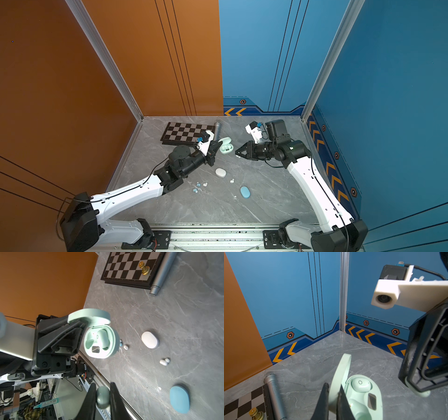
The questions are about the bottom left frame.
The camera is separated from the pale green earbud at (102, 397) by 8.4 centimeters.
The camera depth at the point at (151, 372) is 34.4 centimeters.
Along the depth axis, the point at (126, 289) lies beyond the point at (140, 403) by 10.6 centimeters.
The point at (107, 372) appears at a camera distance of 47.2 centimeters.
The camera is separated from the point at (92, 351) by 12.6 centimeters.
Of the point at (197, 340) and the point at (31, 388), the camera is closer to the point at (197, 340).
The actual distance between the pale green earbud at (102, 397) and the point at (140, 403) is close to 33.9 centimeters.
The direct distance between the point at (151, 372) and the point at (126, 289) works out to 35.6 centimeters.
